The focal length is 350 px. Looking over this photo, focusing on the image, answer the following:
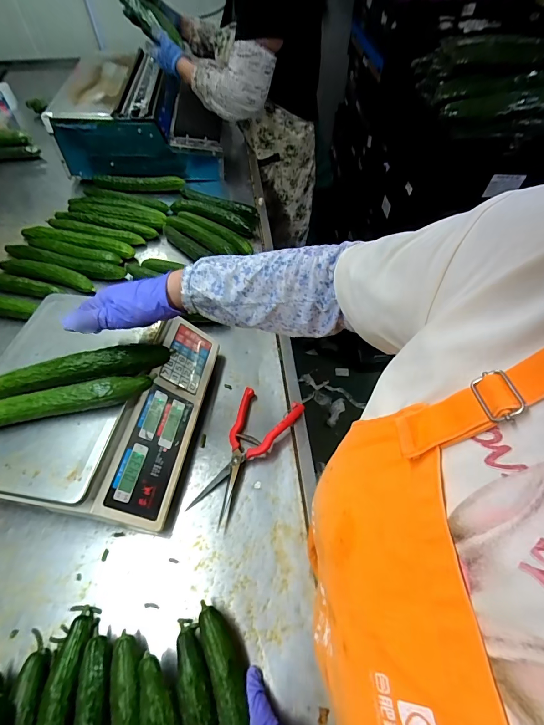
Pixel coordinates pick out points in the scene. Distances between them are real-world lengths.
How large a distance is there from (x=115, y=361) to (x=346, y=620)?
402 millimetres

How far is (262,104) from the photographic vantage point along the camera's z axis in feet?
2.907

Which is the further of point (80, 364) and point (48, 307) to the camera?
point (48, 307)

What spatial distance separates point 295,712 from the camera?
39.6cm

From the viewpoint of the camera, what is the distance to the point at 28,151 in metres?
1.046

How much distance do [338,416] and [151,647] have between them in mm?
1129

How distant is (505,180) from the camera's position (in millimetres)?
879

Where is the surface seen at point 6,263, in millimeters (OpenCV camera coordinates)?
(-592, -220, 792)

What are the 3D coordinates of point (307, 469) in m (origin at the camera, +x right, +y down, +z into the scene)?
(0.054, 0.164, 0.546)

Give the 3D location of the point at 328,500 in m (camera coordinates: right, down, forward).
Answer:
(0.042, 0.102, 0.261)

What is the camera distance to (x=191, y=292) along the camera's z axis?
41.6 cm

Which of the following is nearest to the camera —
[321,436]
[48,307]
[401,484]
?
[401,484]

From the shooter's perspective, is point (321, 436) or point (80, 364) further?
point (321, 436)

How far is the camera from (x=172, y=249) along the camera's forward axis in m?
0.850

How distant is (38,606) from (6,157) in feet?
3.891

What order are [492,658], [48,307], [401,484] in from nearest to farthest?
[492,658] < [401,484] < [48,307]

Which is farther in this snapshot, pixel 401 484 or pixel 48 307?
pixel 48 307

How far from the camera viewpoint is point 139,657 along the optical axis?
1.331 ft

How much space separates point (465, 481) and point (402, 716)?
119 mm

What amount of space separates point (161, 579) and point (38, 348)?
1.263ft

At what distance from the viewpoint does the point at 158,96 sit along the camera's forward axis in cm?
104.5

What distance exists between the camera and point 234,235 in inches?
32.83

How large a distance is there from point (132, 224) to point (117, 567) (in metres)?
0.729
